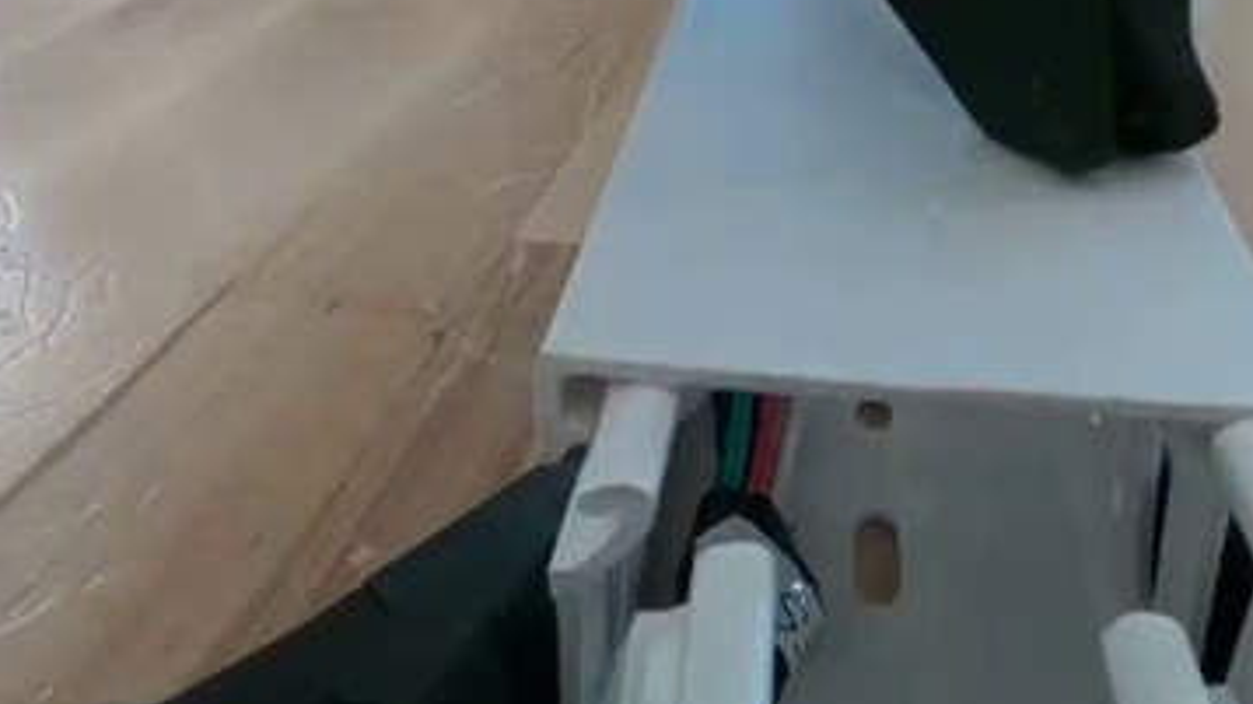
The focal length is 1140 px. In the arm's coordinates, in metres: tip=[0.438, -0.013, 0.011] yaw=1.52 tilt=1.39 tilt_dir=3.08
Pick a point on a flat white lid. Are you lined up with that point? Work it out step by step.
Flat white lid: pixel (887, 190)
Spot straight below the gripper: (894, 503)
Error right in the image ≈ -0.002 m
Error up in the image ≈ 0.007 m
Image right, in the arm's axes = (cos(yaw), sin(yaw)) = (cos(1.52), sin(1.52)) = (0.051, 0.999)
Image up, in the arm's axes = (-sin(yaw), cos(yaw)) = (-0.999, 0.051)
Move = error right · image right + error up · image up = -0.002 · (0.051, 0.999) + 0.007 · (-0.999, 0.051) = (-0.007, -0.002) m
New position = tip + move = (0.438, -0.013) + (-0.007, -0.002) = (0.431, -0.015) m
Distance to move = √((-0.007)² + (-0.002)²) = 0.007 m
Lined up (within 0.02 m)? 0.007 < 0.02, so yes
